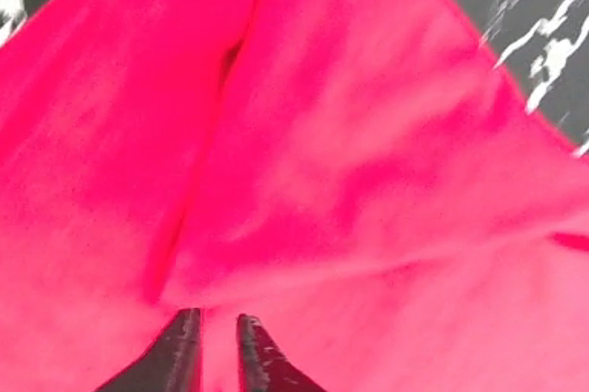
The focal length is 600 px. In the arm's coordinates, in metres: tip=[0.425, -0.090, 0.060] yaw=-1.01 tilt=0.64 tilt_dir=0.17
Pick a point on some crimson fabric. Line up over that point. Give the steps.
Crimson fabric: at (253, 118)
Where the gripper would land: (183, 279)
Gap right in the picture ≈ 0.022 m
Gap up in the picture ≈ 0.050 m
Picture right, in the arm's axes = (cos(yaw), sin(yaw)) = (cos(-1.01), sin(-1.01)) = (0.532, -0.847)
Picture up, in the arm's axes = (-sin(yaw), cos(yaw)) = (0.847, 0.532)
Move = gap right × picture right + gap up × picture up = 0.022 × (0.532, -0.847) + 0.050 × (0.847, 0.532) = (0.054, 0.008) m
Goal = tip + move = (0.425, -0.090) + (0.054, 0.008) = (0.479, -0.082) m
Length of the move = √(0.054² + 0.008²) = 0.055 m
Lined up before moving (within 0.02 m)? 0.055 ≥ 0.02, so no
